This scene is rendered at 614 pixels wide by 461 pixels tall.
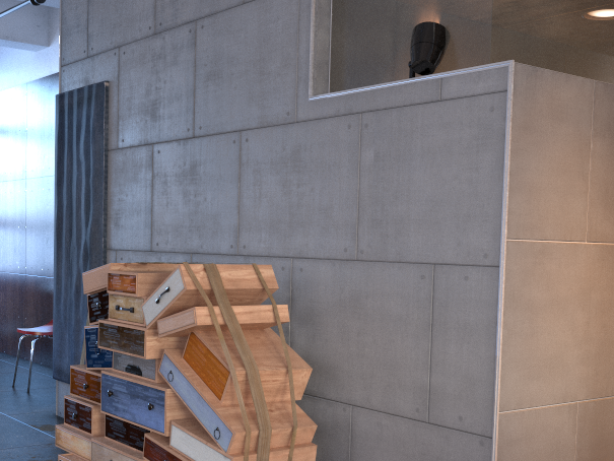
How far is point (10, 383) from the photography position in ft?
27.9

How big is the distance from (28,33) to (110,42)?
149 inches

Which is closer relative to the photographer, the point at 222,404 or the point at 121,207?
the point at 222,404

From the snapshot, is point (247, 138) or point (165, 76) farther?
point (165, 76)

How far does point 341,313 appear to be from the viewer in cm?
437

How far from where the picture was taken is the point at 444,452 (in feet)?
12.5

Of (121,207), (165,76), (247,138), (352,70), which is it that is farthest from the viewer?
(121,207)

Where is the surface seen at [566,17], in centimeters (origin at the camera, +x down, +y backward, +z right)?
(-95, -417, 117)

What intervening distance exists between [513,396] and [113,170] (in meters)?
3.61

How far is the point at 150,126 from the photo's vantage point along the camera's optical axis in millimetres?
5898

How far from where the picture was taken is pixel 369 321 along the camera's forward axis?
4.20 meters

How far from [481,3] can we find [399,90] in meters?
0.51

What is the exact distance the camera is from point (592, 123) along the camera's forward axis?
3979 millimetres

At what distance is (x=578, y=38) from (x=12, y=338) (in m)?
8.15

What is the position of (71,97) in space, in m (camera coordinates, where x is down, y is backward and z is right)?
(-0.99, -6.80, -1.77)

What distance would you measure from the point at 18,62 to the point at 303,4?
6.79 metres

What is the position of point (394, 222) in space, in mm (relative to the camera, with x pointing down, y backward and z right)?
(-32, -4102, 395)

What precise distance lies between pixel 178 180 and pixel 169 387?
1.73 meters

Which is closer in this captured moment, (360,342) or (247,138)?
(360,342)

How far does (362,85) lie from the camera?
4.46 m

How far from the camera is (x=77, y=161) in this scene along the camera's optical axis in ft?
21.9

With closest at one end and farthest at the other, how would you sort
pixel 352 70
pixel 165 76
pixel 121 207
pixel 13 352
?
1. pixel 352 70
2. pixel 165 76
3. pixel 121 207
4. pixel 13 352

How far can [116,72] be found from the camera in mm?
6299
